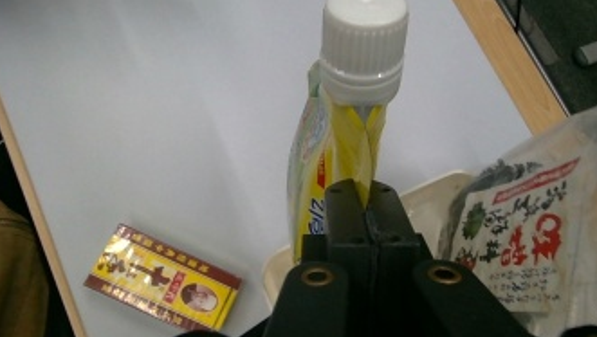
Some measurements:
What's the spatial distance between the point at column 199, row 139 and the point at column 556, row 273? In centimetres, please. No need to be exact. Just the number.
33
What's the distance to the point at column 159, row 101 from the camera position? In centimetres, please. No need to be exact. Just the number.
41
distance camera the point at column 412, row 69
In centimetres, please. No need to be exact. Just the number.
45
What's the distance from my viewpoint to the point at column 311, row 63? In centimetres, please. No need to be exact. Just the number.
44
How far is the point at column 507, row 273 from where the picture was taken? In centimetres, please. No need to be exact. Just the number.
23
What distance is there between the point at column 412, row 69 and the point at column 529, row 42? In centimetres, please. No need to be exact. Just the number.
116
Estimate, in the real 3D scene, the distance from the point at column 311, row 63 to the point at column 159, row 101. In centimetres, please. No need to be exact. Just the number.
17
